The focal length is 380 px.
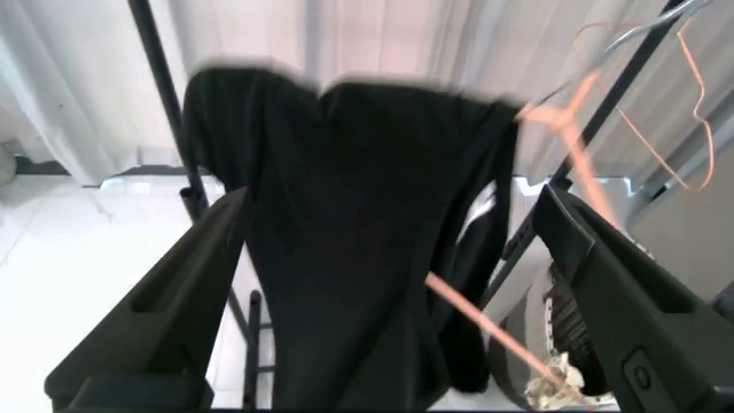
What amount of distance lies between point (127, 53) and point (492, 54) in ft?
4.058

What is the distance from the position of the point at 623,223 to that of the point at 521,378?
1.144 meters

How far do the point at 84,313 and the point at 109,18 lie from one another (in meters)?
0.940

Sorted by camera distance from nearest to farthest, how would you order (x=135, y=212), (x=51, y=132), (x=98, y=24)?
(x=98, y=24)
(x=51, y=132)
(x=135, y=212)

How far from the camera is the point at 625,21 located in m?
1.253

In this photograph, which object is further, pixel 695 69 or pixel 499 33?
pixel 695 69

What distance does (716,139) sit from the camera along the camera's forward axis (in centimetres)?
144.0

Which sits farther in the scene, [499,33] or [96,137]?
[96,137]

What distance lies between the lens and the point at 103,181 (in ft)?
5.075

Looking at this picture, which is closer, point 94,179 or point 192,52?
point 192,52

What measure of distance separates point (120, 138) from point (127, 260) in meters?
0.518

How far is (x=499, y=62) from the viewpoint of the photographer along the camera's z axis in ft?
4.454

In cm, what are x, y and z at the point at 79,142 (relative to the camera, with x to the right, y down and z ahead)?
(-108.7, -24.9, 138.9)

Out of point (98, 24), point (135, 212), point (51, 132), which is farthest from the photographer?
point (135, 212)

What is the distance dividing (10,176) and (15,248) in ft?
1.213

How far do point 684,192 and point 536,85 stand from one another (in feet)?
2.437

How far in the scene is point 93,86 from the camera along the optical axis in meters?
1.297

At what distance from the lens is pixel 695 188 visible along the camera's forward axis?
57.07 inches

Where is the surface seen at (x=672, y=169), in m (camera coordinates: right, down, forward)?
(1.376, -0.176, 1.651)

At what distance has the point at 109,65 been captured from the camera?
4.068 feet

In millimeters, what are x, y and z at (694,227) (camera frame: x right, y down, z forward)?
(1289, 76, 1445)

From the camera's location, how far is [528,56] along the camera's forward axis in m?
1.356

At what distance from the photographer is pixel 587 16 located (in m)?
1.250
